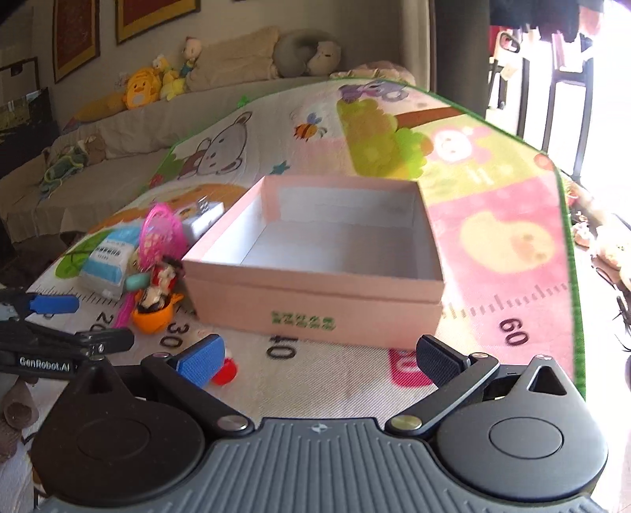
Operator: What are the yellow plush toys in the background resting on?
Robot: The yellow plush toys are resting on the sofa.
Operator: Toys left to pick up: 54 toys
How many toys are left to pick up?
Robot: 54 toys
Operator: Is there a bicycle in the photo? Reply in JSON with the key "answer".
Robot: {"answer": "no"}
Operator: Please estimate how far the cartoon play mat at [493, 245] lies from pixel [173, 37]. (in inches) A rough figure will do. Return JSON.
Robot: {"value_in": 74}
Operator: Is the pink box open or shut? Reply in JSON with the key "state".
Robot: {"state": "open"}
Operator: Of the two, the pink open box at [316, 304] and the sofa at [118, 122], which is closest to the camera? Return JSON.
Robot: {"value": "pink open box"}
